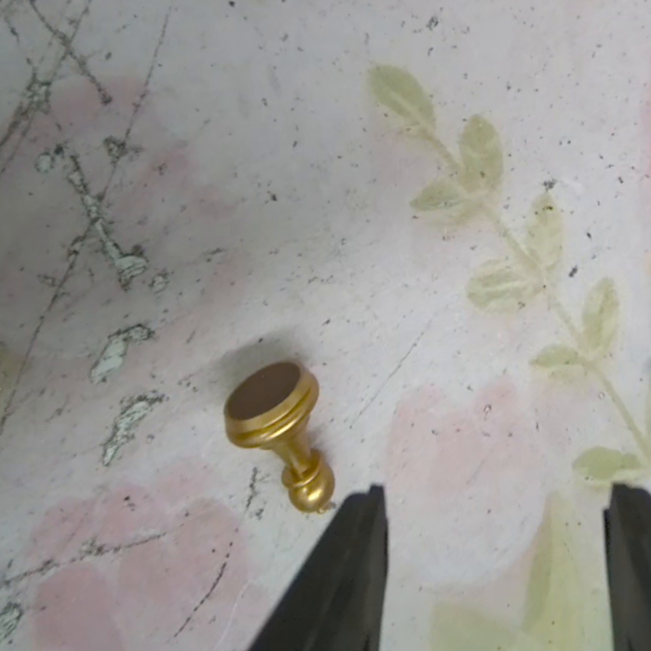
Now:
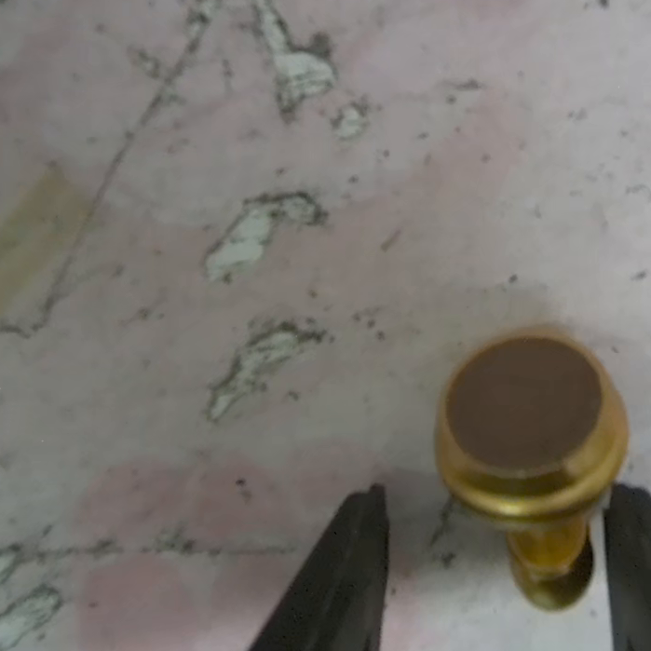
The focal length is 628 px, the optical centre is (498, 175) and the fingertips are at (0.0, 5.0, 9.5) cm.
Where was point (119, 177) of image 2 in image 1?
[38, 340]
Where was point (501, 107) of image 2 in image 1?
[235, 257]
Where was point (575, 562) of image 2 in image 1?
[320, 479]
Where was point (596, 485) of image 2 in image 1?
[304, 418]
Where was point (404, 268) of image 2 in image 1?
[201, 349]
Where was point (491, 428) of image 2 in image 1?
[253, 410]
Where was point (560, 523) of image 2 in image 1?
[292, 444]
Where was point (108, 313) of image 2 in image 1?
[38, 416]
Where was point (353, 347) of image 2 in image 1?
[180, 400]
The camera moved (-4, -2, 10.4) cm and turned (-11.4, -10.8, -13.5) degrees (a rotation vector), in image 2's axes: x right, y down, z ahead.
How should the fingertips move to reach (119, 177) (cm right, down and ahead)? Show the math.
In image 1: (38, 340)
Lens distortion: small
Corrected for the turn = (38, 340) rotated by (11.4, 10.8, 13.5) degrees = (196, 117)
Disparity in x = 196 − 119 = 77 px
Pixels from centre = 196 − 498 = -302 px
Depth = (focal length × move right − pixels from centre × move ahead) ÷ disparity = (628 × (-4) − (-302) × 10.4) ÷ 77 = (-2512 − (-3140.8)) ÷ 77 = 628.8 ÷ 77 = 8.2 cm
Right of the camera = (x − centre x) × depth ÷ focal length = (119 − 498) × 8.2 ÷ 628 = -4.9 cm
Down from the camera = (y − centre y) × depth ÷ focal length = (177 − 175) × 8.2 ÷ 628 = 0.0 cm
Offset = (right, down, depth) − fingertips = (-4.9, 0.0, 8.2) − (0.0, 5.0, 9.5) = (-4.9, -5.0, -1.3) cm
Between the fingers? no
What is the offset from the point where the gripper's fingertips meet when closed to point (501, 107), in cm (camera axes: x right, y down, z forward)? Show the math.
In image 1: (235, 257)
Lens distortion: small
Corrected for the turn = (235, 257) rotated by (11.4, 10.8, 13.5) degrees = (367, 84)
Disparity in x = 367 − 501 = -134 px
Pixels from centre = 367 − 498 = -131 px
Depth = (focal length × move right − pixels from centre × move ahead) ÷ disparity = (628 × (-4) − (-131) × 10.4) ÷ (-134) = (-2512 − (-1362.4)) ÷ (-134) = -1149.6 ÷ (-134) = 8.6 cm
Right of the camera = (x − centre x) × depth ÷ focal length = (501 − 498) × 8.6 ÷ 628 = 0.0 cm
Down from the camera = (y − centre y) × depth ÷ focal length = (107 − 175) × 8.6 ÷ 628 = -0.9 cm
Offset = (right, down, depth) − fingertips = (0.0, -0.9, 8.6) − (0.0, 5.0, 9.5) = (0.0, -5.9, -0.9) cm
Between the fingers? no
